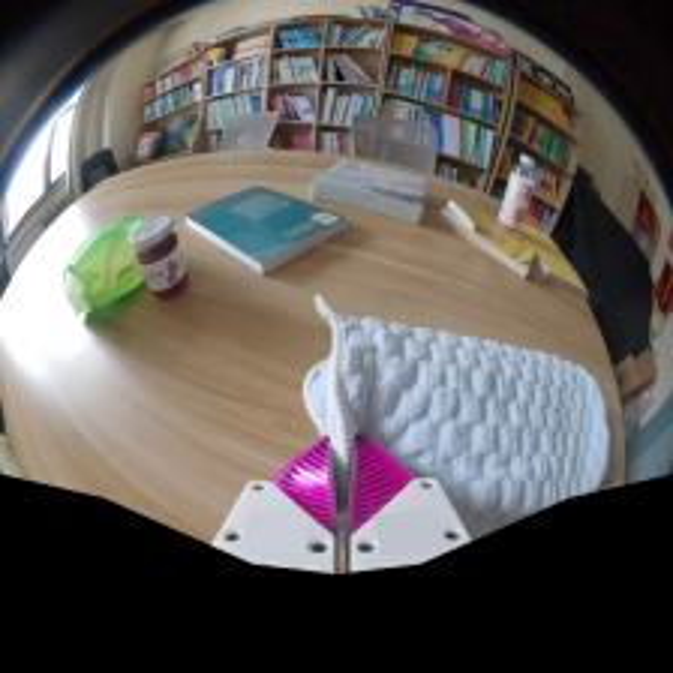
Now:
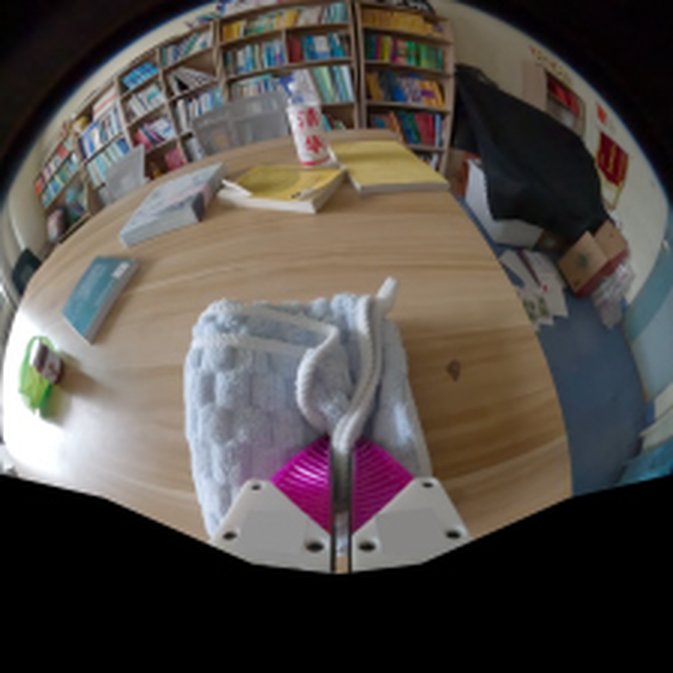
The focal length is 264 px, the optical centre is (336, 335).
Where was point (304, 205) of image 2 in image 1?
[520, 268]
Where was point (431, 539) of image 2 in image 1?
on the gripper
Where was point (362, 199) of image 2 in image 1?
[544, 282]
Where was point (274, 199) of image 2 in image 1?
[497, 249]
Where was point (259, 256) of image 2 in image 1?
[499, 294]
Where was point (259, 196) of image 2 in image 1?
[483, 238]
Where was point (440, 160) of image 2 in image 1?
hidden
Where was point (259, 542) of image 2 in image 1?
on the gripper
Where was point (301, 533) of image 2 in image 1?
on the gripper
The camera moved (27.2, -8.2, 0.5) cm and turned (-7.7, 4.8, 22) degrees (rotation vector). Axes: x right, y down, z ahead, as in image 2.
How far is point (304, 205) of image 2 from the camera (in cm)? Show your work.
In image 1: (520, 268)
Lens distortion: too large to triangulate
Estimated depth ≈ 37.0 cm
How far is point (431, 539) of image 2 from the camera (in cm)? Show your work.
In image 1: it moves with the camera, so can't triangulate
Estimated depth ≈ 6.0 cm
